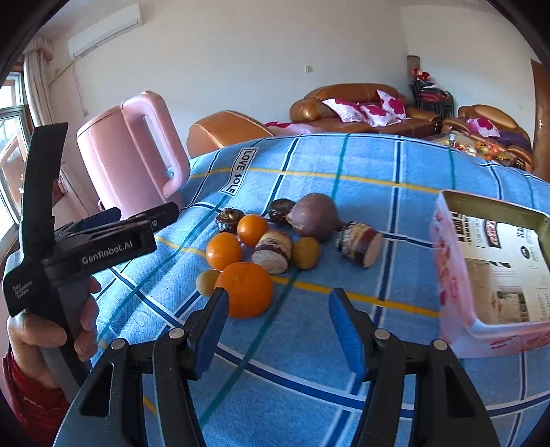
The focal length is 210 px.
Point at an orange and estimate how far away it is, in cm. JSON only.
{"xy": [249, 286], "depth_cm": 14.9}
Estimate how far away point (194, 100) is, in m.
1.676
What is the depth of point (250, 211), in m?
0.282
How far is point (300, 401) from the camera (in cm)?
10.2
